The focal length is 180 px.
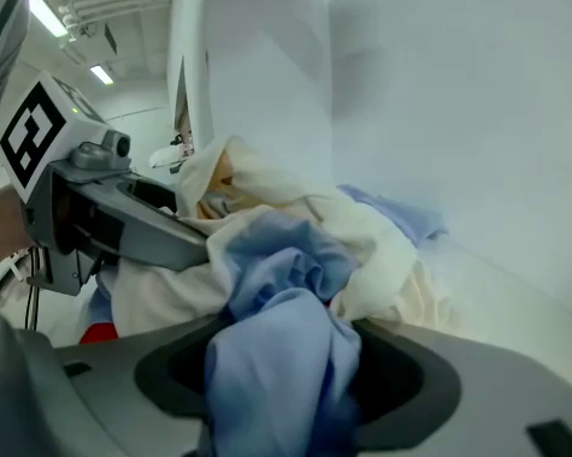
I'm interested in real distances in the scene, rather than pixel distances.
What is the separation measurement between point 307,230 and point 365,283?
0.05 metres

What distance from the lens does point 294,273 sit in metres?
0.10

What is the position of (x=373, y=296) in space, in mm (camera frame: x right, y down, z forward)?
(50, 39, 94)

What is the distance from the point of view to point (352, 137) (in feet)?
0.95

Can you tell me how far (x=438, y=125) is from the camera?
154mm

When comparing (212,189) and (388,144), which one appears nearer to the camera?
(212,189)

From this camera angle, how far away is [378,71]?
17.7 cm

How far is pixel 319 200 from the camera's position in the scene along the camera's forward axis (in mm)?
118

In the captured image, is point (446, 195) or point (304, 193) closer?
point (304, 193)

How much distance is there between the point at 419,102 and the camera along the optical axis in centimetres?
15.7

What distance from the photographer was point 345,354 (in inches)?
3.04

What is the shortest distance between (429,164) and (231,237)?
0.27 m

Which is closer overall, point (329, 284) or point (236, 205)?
point (329, 284)

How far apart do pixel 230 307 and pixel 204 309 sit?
0.053 ft

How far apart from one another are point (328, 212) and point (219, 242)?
0.07 meters

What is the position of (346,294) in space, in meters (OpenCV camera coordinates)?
(0.035, 0.038, 0.099)

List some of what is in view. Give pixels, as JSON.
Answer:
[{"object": "blue garment", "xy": [281, 371]}]

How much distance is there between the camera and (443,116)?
0.14m
